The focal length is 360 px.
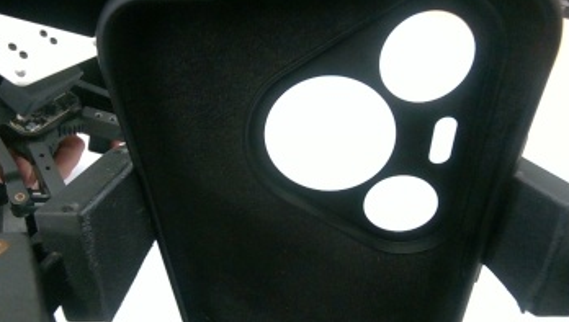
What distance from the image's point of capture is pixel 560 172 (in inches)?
10.61

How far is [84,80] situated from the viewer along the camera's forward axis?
0.257 meters

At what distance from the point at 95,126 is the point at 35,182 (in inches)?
2.18

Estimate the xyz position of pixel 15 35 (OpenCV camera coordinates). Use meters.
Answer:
(-0.156, -0.073, 0.203)

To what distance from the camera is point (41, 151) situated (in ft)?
0.755

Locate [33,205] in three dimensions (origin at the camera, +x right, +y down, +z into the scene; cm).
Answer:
(-15.8, 2.8, 22.0)

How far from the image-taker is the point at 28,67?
20.8 cm

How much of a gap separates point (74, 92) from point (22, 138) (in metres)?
0.048

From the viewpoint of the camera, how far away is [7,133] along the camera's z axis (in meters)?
0.225

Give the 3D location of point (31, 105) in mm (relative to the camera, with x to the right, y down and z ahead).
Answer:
(-160, -35, 222)

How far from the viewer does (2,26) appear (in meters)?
0.199

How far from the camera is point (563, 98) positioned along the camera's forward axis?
311mm

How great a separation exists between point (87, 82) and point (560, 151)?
0.366m

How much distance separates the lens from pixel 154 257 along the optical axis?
307 millimetres

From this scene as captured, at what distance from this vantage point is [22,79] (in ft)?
0.678
